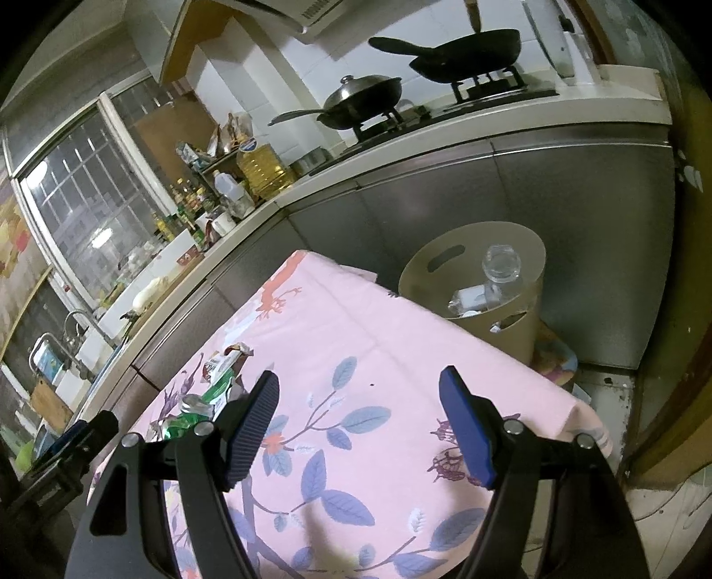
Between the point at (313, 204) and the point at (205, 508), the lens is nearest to the point at (205, 508).
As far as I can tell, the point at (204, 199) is 104.7 centimeters from the camera.
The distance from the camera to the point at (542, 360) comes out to 38.7 centimeters.
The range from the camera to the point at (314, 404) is 26.9 centimeters.
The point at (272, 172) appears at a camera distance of 104.5 centimeters.
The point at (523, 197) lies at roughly 42.0 centimeters from the camera.
